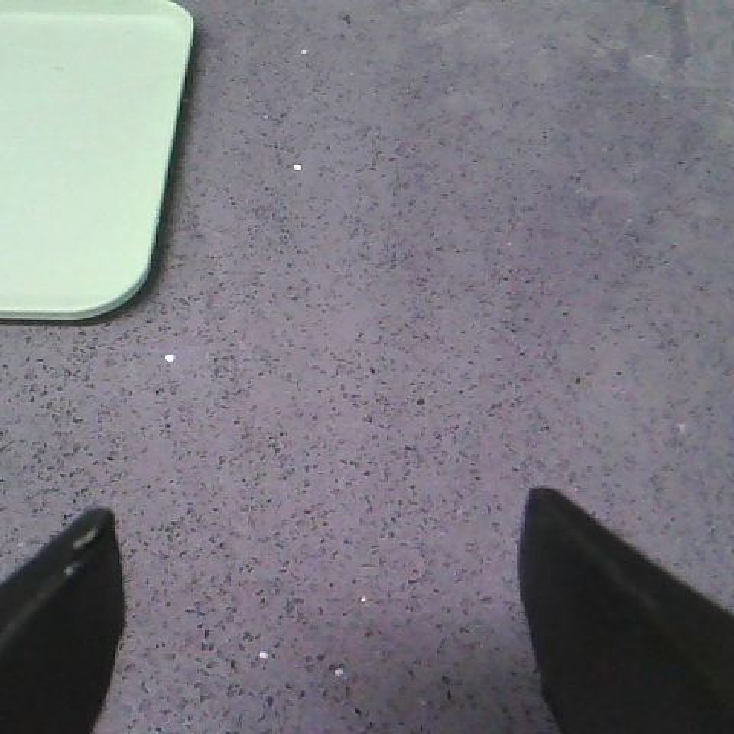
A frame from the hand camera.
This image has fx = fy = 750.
On the wrist camera, does the arm need to shift up or down to be pointed dead at the light-green tray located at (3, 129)?
Answer: up
How far across, left or right, is the light-green tray from the jaws?
Answer: 18.6 centimeters left
what's the forward distance to the light-green tray from the fingertips along the gripper's axis
Answer: 35.8 centimeters
